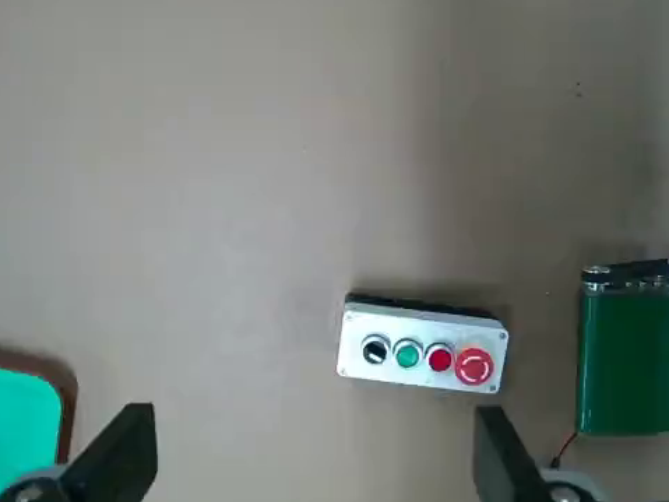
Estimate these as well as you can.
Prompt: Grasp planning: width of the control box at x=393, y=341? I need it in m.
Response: 0.081 meters

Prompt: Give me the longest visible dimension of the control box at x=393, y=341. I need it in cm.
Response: 17.0 centimeters

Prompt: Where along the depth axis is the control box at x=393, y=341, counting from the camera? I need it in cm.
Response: 55.5 centimeters

